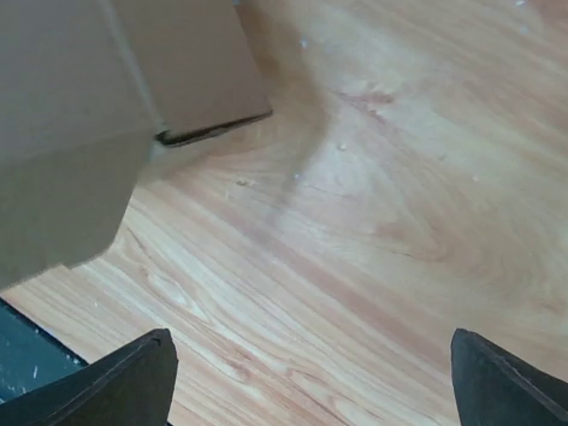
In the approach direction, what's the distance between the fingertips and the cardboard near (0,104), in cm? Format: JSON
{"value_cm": 4.1}

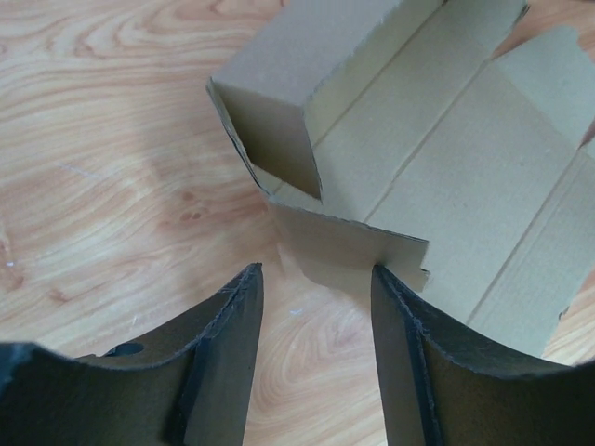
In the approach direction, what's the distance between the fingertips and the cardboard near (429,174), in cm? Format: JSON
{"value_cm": 10.4}

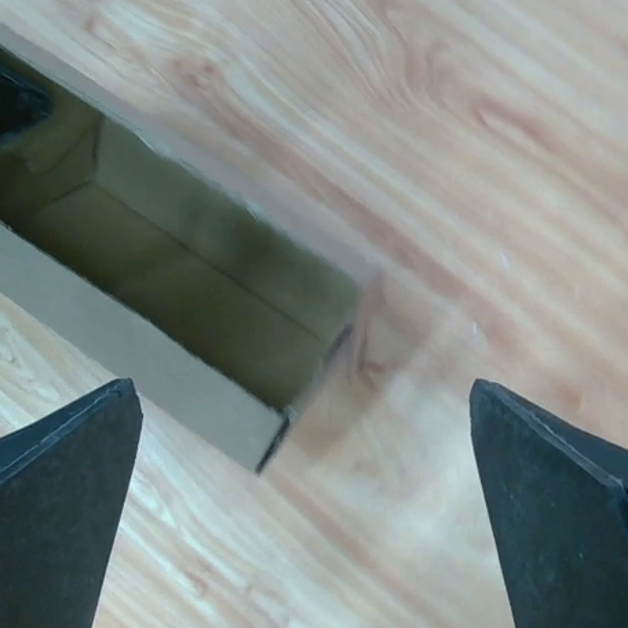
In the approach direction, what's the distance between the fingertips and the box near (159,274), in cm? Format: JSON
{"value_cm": 14.9}

